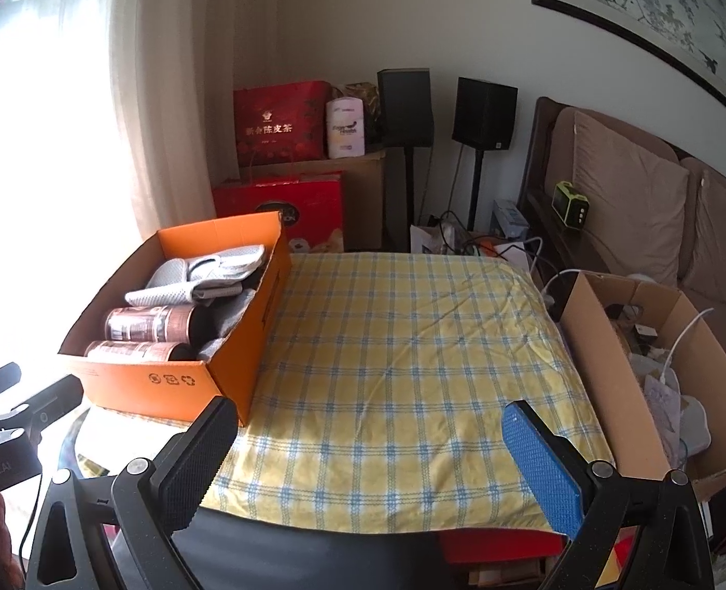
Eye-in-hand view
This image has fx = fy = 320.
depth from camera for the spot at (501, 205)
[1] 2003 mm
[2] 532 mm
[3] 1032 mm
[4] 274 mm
[3]
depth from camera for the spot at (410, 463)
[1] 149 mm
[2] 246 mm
[2]
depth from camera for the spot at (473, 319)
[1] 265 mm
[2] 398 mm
[2]
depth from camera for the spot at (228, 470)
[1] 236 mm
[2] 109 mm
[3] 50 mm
[1]
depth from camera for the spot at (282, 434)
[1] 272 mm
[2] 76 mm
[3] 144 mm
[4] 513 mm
[1]
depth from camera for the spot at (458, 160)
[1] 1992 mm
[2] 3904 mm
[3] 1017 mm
[3]
